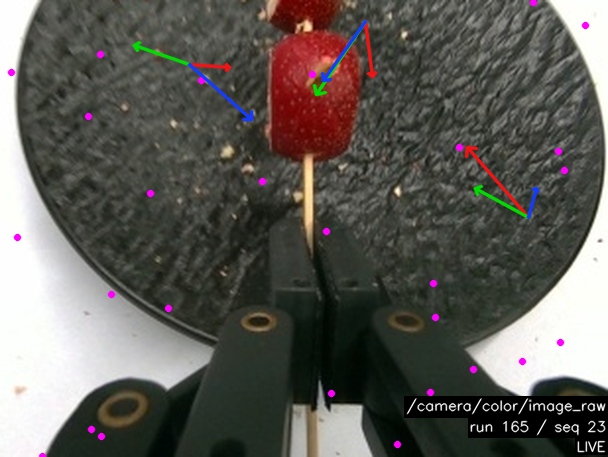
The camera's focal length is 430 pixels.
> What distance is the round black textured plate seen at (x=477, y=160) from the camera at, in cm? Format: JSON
{"result_cm": 16.5}
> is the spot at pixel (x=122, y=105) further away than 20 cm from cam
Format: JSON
{"result": false}
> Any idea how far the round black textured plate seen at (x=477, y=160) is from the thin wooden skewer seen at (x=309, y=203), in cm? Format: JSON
{"result_cm": 8.8}
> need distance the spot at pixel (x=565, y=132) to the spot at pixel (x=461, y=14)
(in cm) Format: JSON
{"result_cm": 6.7}
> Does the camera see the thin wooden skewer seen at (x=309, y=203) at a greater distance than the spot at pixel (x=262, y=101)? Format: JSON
{"result": false}
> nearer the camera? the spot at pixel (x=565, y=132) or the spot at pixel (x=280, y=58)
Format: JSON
{"result": "spot at pixel (x=280, y=58)"}
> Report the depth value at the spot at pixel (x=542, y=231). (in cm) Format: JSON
{"result_cm": 14.9}
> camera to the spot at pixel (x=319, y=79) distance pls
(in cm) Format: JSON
{"result_cm": 9.1}
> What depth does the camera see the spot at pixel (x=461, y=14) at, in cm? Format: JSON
{"result_cm": 18.8}
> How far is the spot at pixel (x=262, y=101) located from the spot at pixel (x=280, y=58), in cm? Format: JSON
{"result_cm": 6.8}
